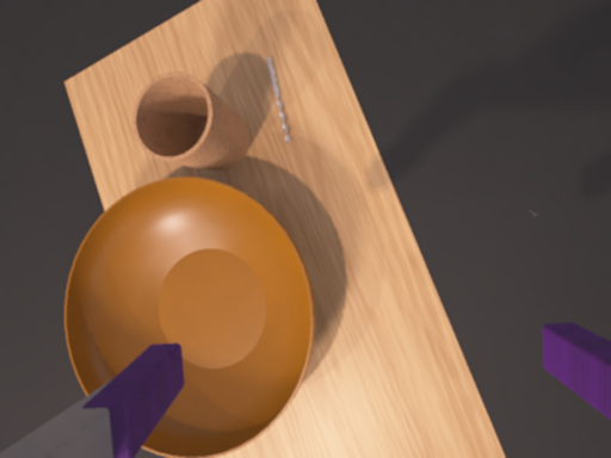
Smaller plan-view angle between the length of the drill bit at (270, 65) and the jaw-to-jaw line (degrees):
80
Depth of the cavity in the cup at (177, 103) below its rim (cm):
6.0
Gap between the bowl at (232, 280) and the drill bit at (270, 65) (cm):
5.0
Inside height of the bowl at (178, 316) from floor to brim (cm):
4.0
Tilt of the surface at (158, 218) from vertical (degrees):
53
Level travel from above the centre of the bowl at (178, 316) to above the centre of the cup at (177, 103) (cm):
11.5
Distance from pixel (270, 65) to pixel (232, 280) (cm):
14.8
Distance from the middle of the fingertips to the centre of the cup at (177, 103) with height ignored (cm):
16.3
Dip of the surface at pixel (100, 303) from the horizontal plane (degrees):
46
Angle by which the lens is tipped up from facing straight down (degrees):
17
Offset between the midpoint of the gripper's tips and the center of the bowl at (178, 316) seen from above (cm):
12.9
